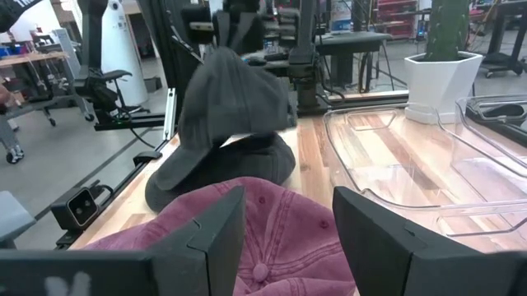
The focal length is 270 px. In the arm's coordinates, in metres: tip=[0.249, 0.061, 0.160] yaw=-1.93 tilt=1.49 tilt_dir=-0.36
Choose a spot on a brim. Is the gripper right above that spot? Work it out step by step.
Brim: pixel (180, 168)
Where the gripper would land: below the picture
Error right in the picture ≈ -0.141 m
Error up in the picture ≈ 0.251 m
Picture right, in the arm's axes = (cos(yaw), sin(yaw)) = (cos(-1.93), sin(-1.93)) = (-0.352, -0.936)
Picture up, in the arm's axes = (-sin(yaw), cos(yaw)) = (0.936, -0.352)
Move = error right × picture right + error up × picture up = -0.141 × (-0.352, -0.936) + 0.251 × (0.936, -0.352) = (0.285, 0.044) m
New position = tip + move = (0.249, 0.061) + (0.285, 0.044) = (0.534, 0.105) m
Length of the move = √(0.285² + 0.044²) = 0.288 m
Lined up (within 0.02 m)? 0.288 ≥ 0.02, so no
